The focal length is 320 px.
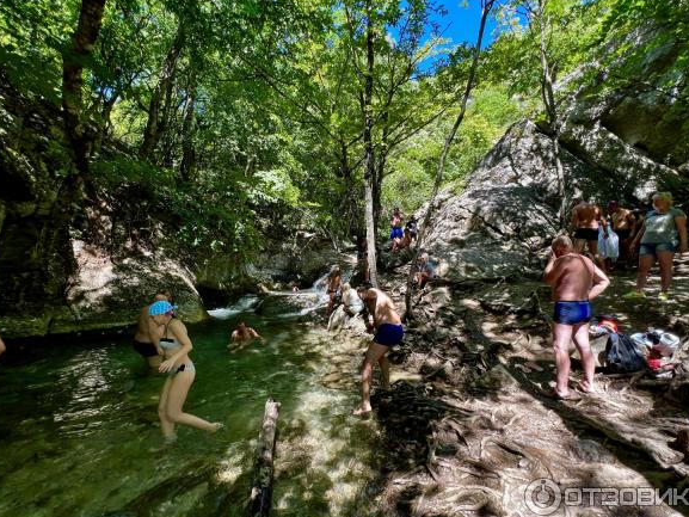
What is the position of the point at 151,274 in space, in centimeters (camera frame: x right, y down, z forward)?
(-678, 55, 1116)

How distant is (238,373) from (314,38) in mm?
8916

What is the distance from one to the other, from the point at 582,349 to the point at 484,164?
52.4 feet

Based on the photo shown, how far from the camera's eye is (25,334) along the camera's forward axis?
8450 mm

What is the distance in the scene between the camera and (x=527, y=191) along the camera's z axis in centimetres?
1401

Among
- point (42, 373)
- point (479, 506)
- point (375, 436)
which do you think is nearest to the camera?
point (479, 506)

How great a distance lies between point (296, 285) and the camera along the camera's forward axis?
62.8ft

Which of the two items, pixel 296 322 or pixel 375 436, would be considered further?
pixel 296 322

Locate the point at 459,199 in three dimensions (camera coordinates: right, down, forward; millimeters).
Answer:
(5401, -2750, 14980)

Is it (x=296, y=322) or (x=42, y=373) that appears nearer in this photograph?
(x=42, y=373)

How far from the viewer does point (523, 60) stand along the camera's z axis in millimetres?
9917

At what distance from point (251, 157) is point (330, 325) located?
1086cm

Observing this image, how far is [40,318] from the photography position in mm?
8700

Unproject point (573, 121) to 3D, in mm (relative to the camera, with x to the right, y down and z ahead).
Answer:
(10687, -6394, 14822)

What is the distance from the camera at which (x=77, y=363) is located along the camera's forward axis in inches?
297

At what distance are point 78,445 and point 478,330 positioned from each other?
25.0 ft

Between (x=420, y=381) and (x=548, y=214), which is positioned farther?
(x=548, y=214)

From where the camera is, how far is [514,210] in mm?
12936

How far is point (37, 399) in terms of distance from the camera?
19.0 feet

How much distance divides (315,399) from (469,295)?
5.81 metres

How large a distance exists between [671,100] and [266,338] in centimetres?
1701

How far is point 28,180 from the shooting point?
840 centimetres

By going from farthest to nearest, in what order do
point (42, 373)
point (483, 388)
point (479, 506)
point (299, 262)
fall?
point (299, 262) > point (42, 373) > point (483, 388) > point (479, 506)
